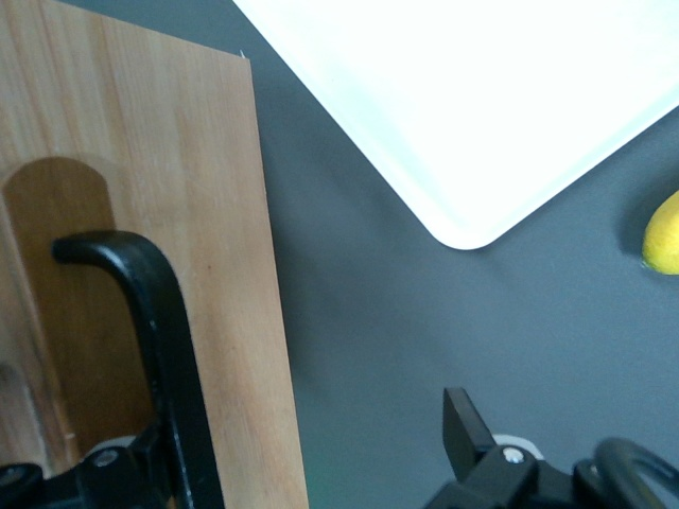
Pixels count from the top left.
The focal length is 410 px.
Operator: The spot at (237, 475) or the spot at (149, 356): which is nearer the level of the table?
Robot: The spot at (237, 475)
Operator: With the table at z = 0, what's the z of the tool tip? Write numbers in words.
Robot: Nine inches
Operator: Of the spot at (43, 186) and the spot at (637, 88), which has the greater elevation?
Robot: The spot at (43, 186)
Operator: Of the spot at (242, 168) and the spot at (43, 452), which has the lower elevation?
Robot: The spot at (242, 168)
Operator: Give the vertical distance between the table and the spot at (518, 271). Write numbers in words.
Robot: Zero inches
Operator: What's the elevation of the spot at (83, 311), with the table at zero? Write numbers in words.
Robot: Ten inches
